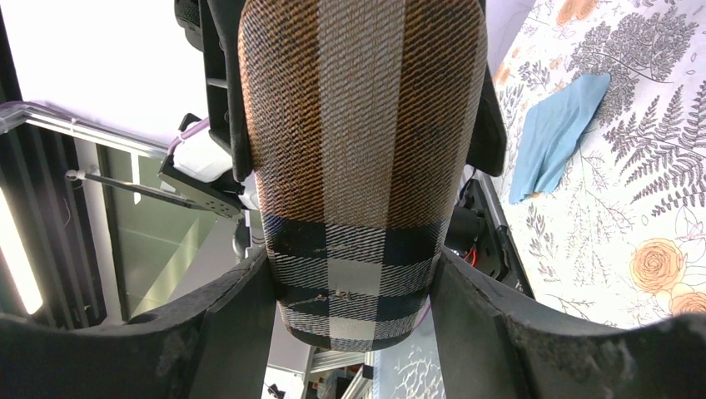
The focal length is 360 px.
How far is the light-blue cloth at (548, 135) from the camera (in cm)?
39.0
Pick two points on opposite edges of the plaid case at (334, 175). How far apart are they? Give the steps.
True size ≈ 5.8 cm
Edges: (256, 175), (459, 175)
Size in the image = 459 - 256 = 203 px
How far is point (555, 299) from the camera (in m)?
0.33
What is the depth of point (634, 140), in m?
0.30
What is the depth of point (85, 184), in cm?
282.1
